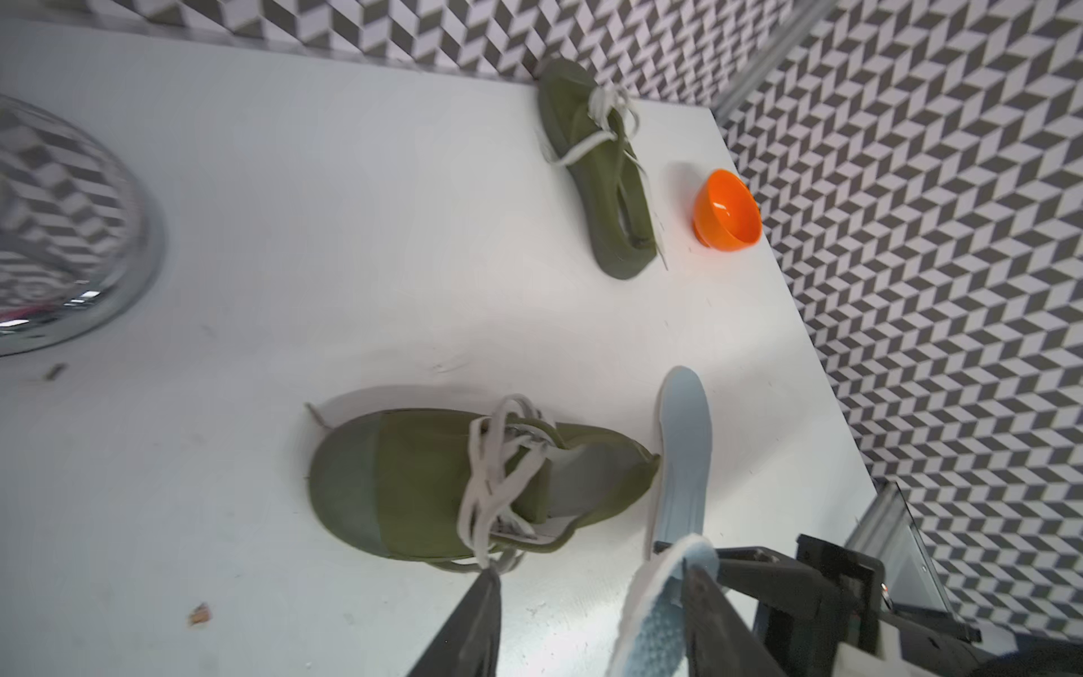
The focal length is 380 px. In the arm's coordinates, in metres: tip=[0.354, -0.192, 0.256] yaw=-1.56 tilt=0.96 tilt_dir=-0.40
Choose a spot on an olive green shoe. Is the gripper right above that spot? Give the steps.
Olive green shoe: pixel (437, 487)
Spot straight below the gripper: (419, 535)
Offset right in the image ≈ 0.006 m
Offset up in the image ≈ 0.026 m
Image right, in the arm's axes = (cos(yaw), sin(yaw)) = (cos(-1.56), sin(-1.56)) = (0.011, -1.000)
Image up, in the arm's axes = (-sin(yaw), cos(yaw)) = (1.000, 0.011)
Move = offset right × image right + offset up × image up = 0.006 × (0.011, -1.000) + 0.026 × (1.000, 0.011) = (0.026, -0.006) m
New position = tip + move = (0.354, -0.192) + (0.026, -0.006) = (0.380, -0.198) m
Length of the move = √(0.026² + (-0.006)²) = 0.027 m
Lined up (within 0.02 m)? 0.027 ≥ 0.02, so no
